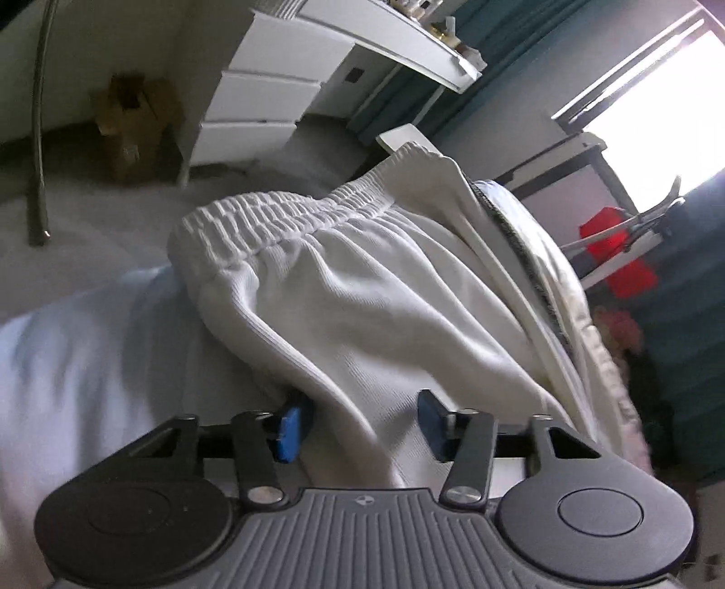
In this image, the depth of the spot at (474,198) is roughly 36.4 centimeters.
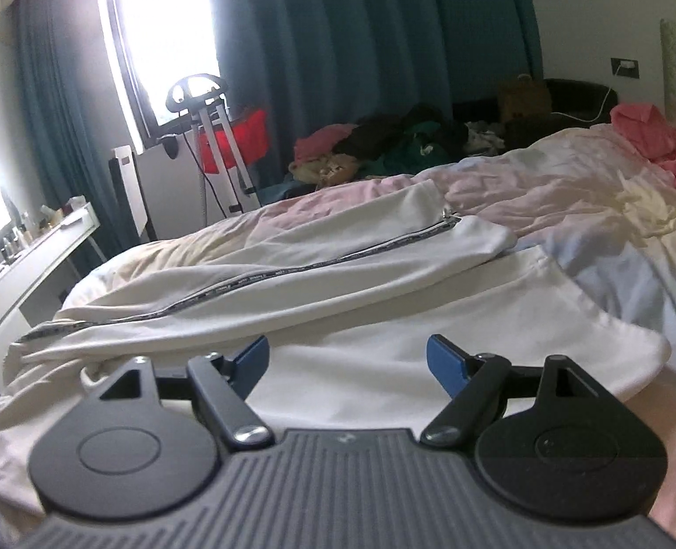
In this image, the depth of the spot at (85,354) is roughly 40.2 centimeters.
